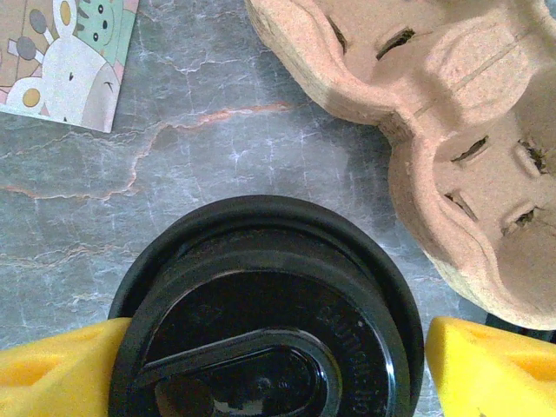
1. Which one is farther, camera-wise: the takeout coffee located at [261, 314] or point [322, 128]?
point [322, 128]
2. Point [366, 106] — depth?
5.1 inches
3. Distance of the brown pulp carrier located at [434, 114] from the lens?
5.2 inches
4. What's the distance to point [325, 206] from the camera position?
7.9 inches
